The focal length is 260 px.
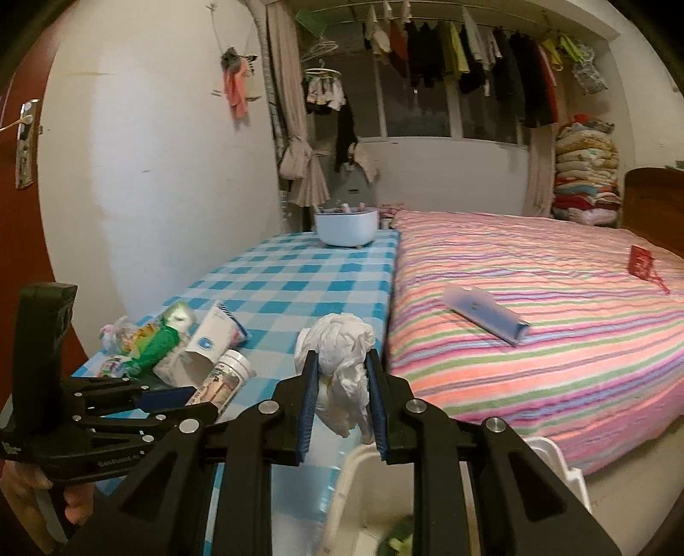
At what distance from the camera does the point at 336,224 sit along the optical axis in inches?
32.25

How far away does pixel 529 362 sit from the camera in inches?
10.99

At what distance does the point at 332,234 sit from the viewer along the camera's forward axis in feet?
2.788

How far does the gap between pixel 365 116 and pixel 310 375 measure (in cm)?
286.3

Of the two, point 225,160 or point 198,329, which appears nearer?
point 198,329

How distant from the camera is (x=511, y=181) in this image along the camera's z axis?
2.209m

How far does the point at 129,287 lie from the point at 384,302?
77.1cm

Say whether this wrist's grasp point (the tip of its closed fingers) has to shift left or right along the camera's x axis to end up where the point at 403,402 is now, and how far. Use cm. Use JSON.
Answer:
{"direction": "right", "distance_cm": 2.0}

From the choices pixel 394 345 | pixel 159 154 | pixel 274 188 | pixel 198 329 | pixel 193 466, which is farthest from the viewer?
pixel 274 188

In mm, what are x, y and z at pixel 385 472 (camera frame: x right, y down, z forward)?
(44, 179, 212)

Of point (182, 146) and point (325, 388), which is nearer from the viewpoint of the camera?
point (325, 388)

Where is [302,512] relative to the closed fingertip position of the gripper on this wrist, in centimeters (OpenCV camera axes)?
(-3.3, 14.5, 2.7)

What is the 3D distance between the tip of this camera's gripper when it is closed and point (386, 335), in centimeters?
36.0

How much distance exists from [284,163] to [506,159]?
2.266 m

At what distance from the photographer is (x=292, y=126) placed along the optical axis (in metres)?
1.563

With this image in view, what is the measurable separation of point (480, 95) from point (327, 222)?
264.0cm

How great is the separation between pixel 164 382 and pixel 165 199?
0.760 metres

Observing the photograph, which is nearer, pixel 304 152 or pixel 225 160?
pixel 225 160

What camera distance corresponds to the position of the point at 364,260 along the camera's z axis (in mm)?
734

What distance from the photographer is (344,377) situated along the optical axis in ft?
0.353

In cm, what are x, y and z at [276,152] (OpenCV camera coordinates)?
(-44.7, -95.9, 160.7)

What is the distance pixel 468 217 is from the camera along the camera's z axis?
1.236 m

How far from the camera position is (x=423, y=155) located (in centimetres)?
234.6

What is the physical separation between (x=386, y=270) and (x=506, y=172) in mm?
2560

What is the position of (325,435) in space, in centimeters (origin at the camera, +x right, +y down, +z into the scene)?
(-1.6, 14.5, 23.5)

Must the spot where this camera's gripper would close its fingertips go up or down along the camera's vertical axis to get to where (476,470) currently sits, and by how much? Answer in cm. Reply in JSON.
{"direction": "down", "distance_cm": 1.8}

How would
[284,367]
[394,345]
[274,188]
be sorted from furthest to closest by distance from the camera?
[274,188] > [394,345] > [284,367]
